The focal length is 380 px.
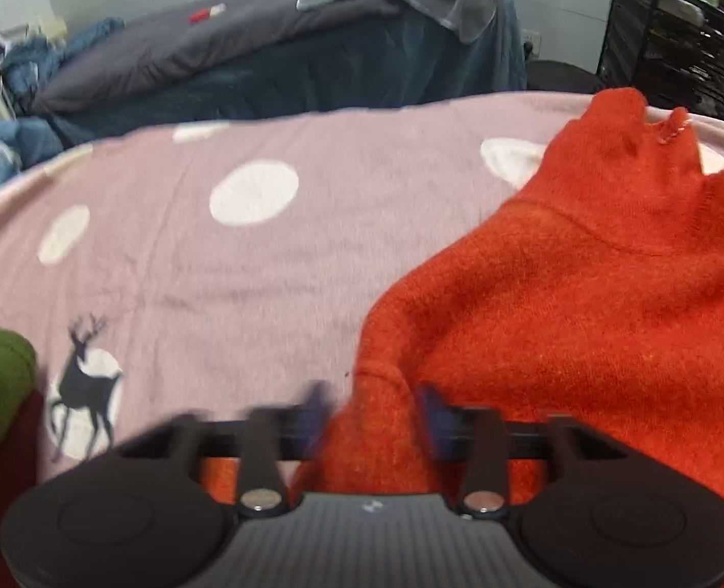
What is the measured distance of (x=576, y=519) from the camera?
47 mm

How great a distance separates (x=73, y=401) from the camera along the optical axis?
0.494 feet

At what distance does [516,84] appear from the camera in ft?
2.12

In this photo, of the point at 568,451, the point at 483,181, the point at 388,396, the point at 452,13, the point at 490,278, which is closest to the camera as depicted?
the point at 568,451

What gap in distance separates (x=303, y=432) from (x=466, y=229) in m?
0.14

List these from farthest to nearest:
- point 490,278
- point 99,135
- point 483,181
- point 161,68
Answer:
point 99,135, point 161,68, point 483,181, point 490,278

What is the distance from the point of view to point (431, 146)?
23.2 cm

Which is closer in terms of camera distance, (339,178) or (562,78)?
(339,178)

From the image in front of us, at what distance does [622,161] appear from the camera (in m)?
0.18

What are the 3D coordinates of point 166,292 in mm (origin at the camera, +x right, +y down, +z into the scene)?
(-106, -1, 186)

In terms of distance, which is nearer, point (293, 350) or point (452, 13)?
point (293, 350)

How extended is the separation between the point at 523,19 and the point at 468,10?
0.66 meters

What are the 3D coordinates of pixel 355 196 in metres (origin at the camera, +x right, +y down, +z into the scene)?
(-0.004, -0.056, 0.212)

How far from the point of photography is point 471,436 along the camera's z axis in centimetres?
8.3

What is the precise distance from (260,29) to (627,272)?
0.69 m

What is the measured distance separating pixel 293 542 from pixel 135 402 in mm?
140

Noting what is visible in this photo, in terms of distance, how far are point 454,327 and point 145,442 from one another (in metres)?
0.12

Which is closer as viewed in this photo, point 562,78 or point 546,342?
point 546,342

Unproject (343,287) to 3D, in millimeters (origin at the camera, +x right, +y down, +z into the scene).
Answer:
(-8, -3, 175)

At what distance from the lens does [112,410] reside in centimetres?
14.8

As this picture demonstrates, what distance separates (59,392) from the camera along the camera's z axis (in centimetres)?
15.4

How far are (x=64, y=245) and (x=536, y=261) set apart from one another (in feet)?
1.04

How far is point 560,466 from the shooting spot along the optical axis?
6.4cm
